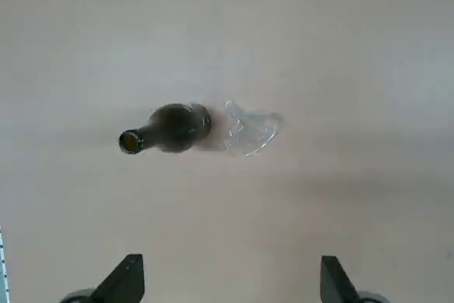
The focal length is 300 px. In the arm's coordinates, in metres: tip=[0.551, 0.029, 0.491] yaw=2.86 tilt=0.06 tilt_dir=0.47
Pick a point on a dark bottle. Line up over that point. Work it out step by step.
Dark bottle: pixel (166, 129)
Where the gripper would land: (260, 148)
Offset right in the image: about -0.136 m
Offset up in the image: about 0.049 m
Image right, in the arm's axes = (cos(yaw), sin(yaw)) = (cos(2.86), sin(2.86)) = (-0.961, 0.278)
Image up, in the arm's axes = (-sin(yaw), cos(yaw)) = (-0.278, -0.961)
Move = offset right * image right + offset up * image up = -0.136 * (-0.961, 0.278) + 0.049 * (-0.278, -0.961) = (0.117, -0.085) m
Target = tip + move = (0.551, 0.029) + (0.117, -0.085) = (0.668, -0.056) m
Distance to move = sqrt(0.117^2 + (-0.085)^2) = 0.145 m
Lined up already (within 0.02 m)? 0.145 >= 0.02, so no
